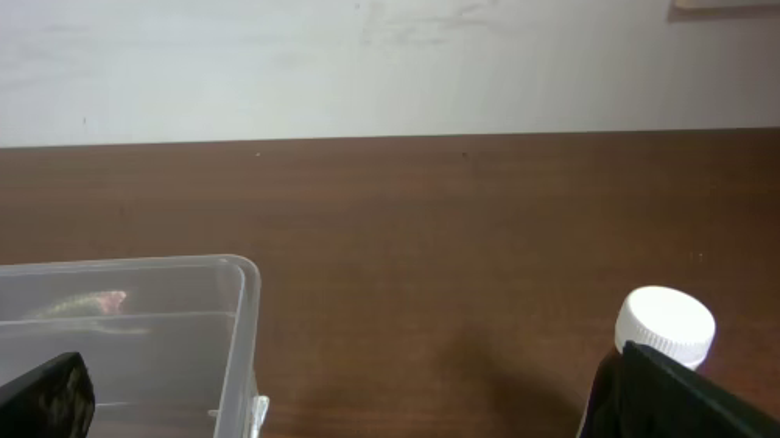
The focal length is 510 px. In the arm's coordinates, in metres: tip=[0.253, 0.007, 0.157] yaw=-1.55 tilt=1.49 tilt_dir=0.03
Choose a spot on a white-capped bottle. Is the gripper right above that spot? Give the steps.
White-capped bottle: pixel (665, 324)
Going straight down, the gripper lands: below the picture
Error right in the picture ≈ 0.117 m
Error up in the picture ≈ 0.071 m
Picture right, in the arm's axes = (cos(yaw), sin(yaw)) = (cos(-1.55), sin(-1.55)) = (0.021, -1.000)
Picture up, in the arm's axes = (-sin(yaw), cos(yaw)) = (1.000, 0.021)
Move = error right × picture right + error up × picture up = 0.117 × (0.021, -1.000) + 0.071 × (1.000, 0.021) = (0.073, -0.116) m
Goal = tip + move = (0.253, 0.007) + (0.073, -0.116) = (0.326, -0.109) m
Distance to move = √(0.073² + (-0.116)²) = 0.137 m
Lined up (within 0.02 m)? 0.137 ≥ 0.02, so no
